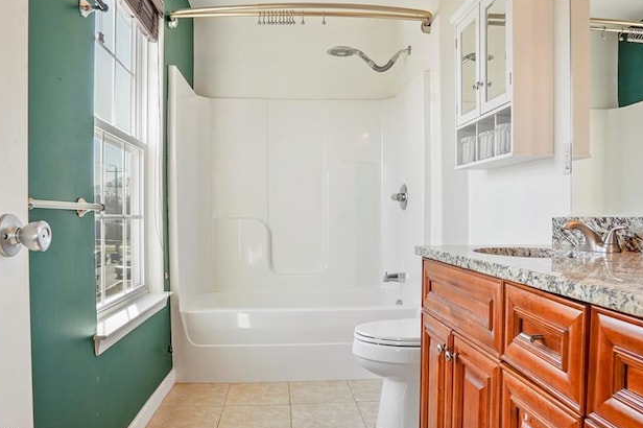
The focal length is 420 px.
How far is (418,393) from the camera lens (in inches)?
75.9

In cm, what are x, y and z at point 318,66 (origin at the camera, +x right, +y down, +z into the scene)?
(-2, -122, 348)

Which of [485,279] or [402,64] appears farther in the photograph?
[402,64]

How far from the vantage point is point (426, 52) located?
8.80ft

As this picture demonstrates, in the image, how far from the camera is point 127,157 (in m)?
2.17

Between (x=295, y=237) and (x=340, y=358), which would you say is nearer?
(x=340, y=358)

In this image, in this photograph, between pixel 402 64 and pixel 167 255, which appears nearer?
pixel 167 255

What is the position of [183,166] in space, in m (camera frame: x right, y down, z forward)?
(-0.91, -0.31, 2.76)

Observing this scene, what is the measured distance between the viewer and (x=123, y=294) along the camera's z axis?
2071 millimetres

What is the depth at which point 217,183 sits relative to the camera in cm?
341

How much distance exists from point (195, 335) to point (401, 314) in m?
1.29

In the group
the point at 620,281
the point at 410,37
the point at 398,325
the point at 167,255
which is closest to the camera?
the point at 620,281

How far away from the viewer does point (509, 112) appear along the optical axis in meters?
1.62

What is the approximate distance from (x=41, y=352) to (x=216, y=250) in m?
2.23

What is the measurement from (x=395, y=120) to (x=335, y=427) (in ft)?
7.40

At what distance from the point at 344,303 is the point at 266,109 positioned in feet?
5.61

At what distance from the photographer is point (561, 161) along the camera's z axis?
60.7 inches

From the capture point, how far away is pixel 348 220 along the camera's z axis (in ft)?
11.5

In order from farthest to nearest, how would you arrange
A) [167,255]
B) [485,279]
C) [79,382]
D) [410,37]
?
[410,37], [167,255], [79,382], [485,279]

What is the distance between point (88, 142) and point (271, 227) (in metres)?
2.05

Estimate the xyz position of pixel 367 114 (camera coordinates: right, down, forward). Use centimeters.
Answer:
(39, -83, 352)

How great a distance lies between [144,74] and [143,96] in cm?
12

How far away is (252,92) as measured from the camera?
344 cm
